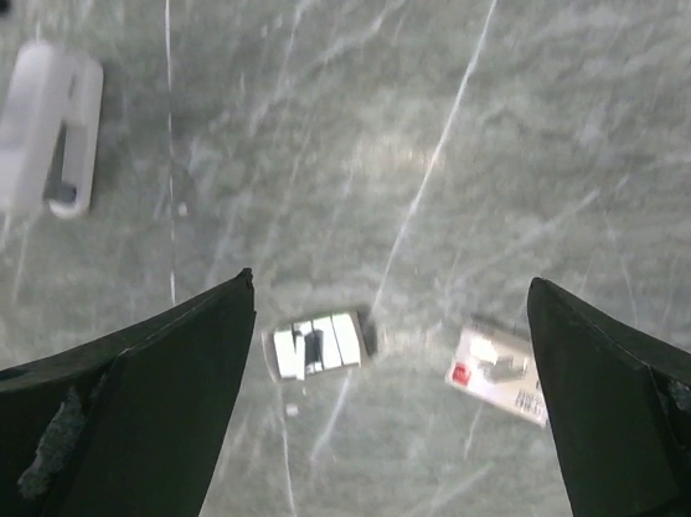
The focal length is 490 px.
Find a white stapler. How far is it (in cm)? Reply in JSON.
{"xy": [51, 113], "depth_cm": 29.0}
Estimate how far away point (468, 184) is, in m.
0.260
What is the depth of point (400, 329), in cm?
27.4
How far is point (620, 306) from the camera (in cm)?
24.2
